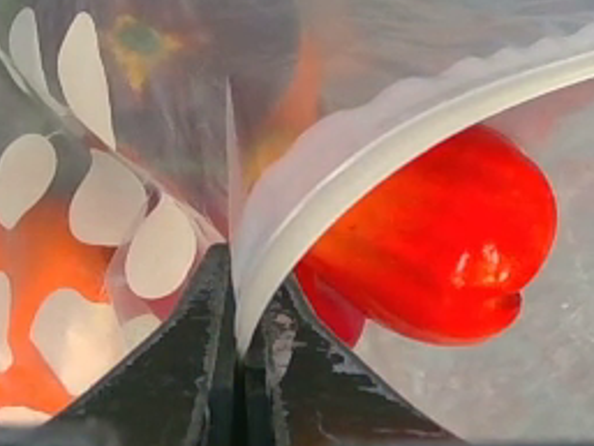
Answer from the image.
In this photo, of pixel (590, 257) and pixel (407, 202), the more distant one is pixel (590, 257).
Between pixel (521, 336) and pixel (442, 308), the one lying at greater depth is pixel (521, 336).
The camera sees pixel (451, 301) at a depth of 8.8 inches.
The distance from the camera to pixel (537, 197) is 8.9 inches.
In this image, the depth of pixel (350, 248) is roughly 8.9 inches.
